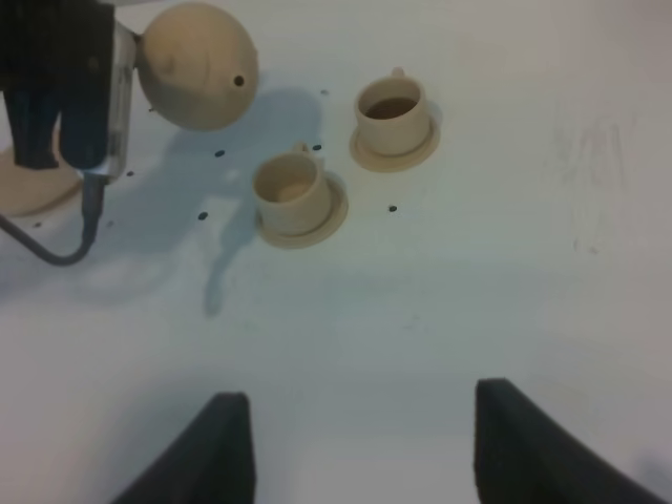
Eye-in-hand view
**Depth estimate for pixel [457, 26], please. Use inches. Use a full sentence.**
From where the picture was taken, pixel [457, 26] is about 22.8 in away.

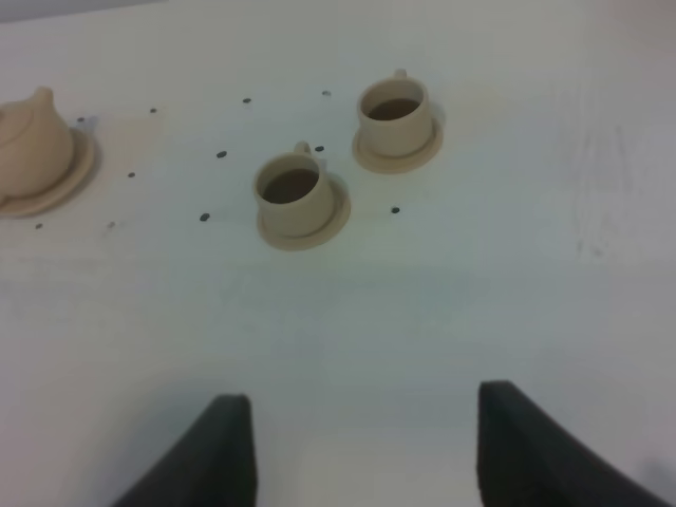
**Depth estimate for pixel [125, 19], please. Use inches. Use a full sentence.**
From where the picture was taken, pixel [125, 19] is about 29.0 in away.

